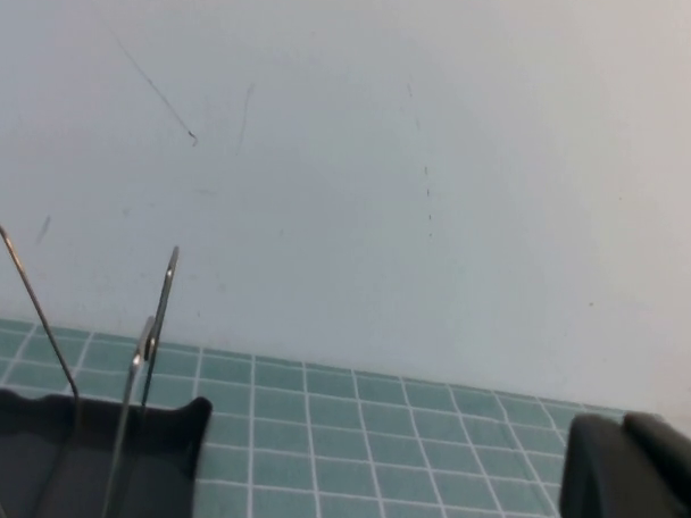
[request] How far is the surface at [205, 416] from the surface at [497, 147]? Use centimetres.
[reply] 32.9
[request] How far is the surface at [583, 91] from the surface at [9, 500]? Use centimetres.
[reply] 52.4
[request] What distance separates the surface at [9, 500] from the camera? Use centimetres.
[reply] 43.0
[request] Where along the depth axis is the surface at [48, 41], counting from the camera? Use centimetres.
[reply] 52.9
[request] Judging from the image, how far is the surface at [410, 180] from the surface at [172, 351]? Use centimetres.
[reply] 26.3
[request] Check whether the distance from the camera to the surface at [497, 147] is below 100 cm.
[reply] yes
[request] The surface at [583, 91] is how far from the camera? Use centimetres.
[reply] 58.3
